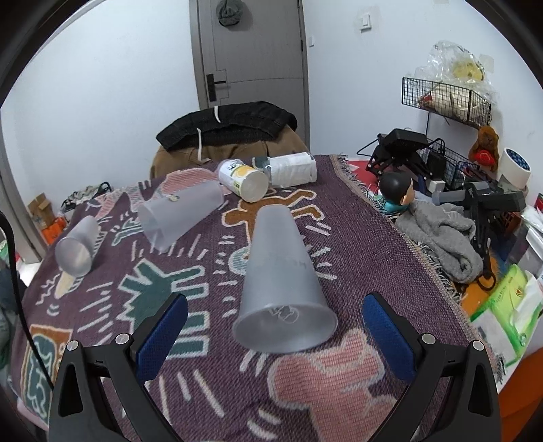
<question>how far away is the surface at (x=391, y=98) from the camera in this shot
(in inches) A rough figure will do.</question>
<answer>25</answer>
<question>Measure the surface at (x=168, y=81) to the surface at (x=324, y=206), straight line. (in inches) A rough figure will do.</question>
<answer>64</answer>
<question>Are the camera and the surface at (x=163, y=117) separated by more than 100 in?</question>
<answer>no</answer>
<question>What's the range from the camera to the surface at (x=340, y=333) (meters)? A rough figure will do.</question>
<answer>0.19</answer>
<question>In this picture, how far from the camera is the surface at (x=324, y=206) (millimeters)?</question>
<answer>370</answer>
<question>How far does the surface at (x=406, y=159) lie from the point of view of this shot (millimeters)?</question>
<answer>396</answer>
